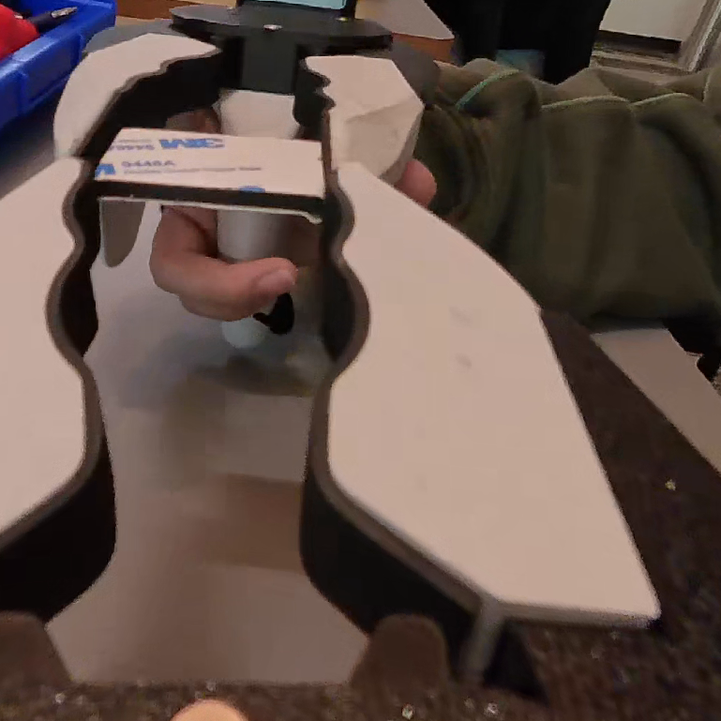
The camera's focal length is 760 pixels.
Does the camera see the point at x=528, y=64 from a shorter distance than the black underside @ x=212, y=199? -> No
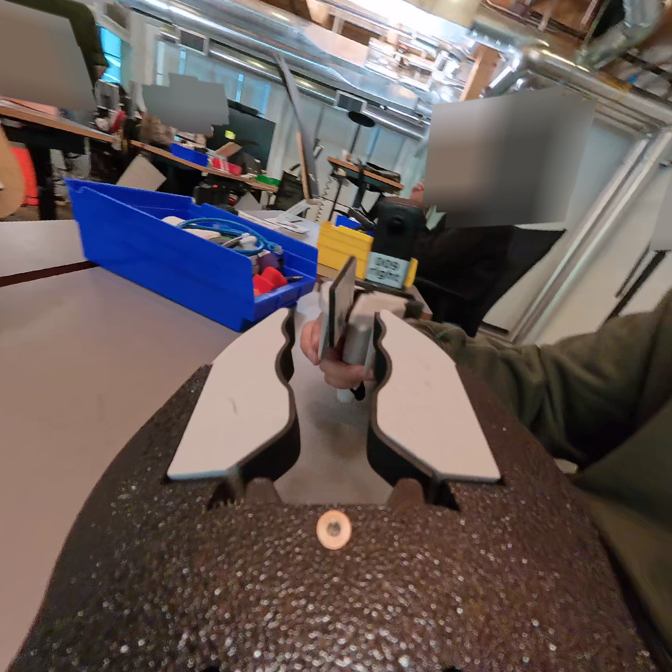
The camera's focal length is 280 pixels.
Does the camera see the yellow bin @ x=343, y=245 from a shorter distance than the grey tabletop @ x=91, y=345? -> No
